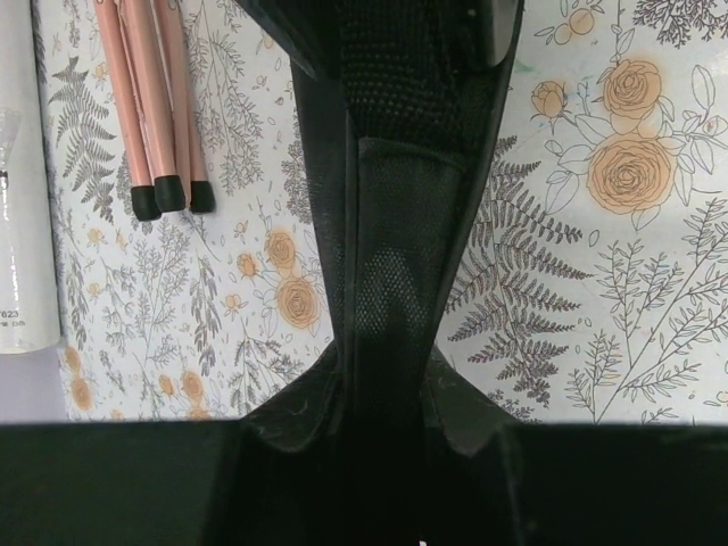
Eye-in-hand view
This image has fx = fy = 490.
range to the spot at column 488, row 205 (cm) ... 28
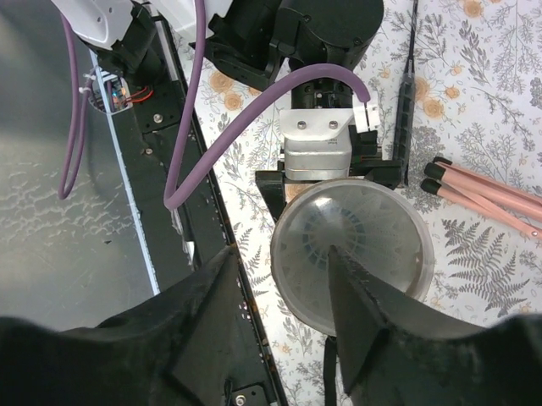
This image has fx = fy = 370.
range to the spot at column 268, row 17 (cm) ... 30
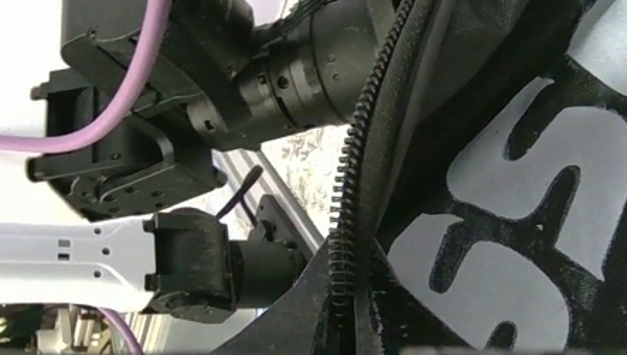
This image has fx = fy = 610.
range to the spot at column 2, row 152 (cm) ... 30
